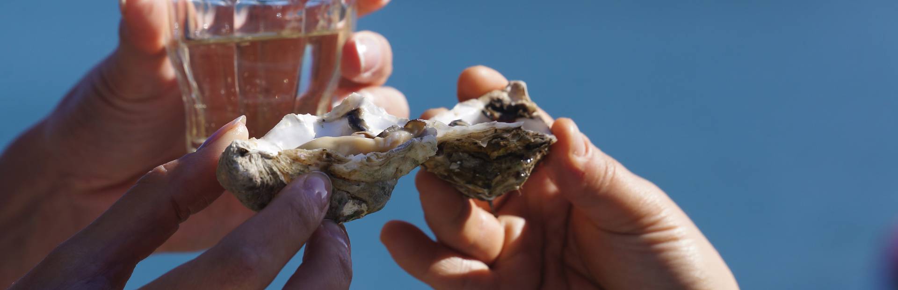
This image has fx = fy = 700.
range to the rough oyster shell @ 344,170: 26 centimetres
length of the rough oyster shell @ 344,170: 8 centimetres
